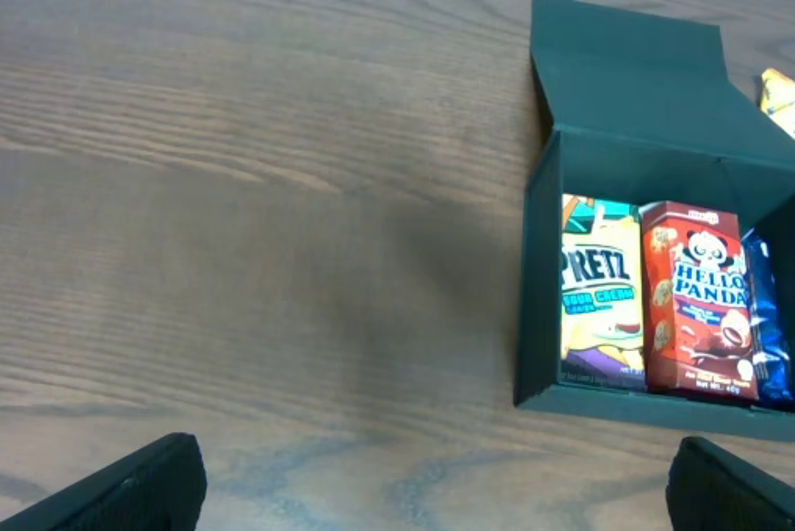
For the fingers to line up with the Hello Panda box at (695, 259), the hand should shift 7.3 inches to the right.
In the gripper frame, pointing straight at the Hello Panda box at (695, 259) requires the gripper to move down.
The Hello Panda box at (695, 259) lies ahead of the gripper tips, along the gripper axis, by 10.1 inches.
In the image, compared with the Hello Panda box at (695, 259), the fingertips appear lower.
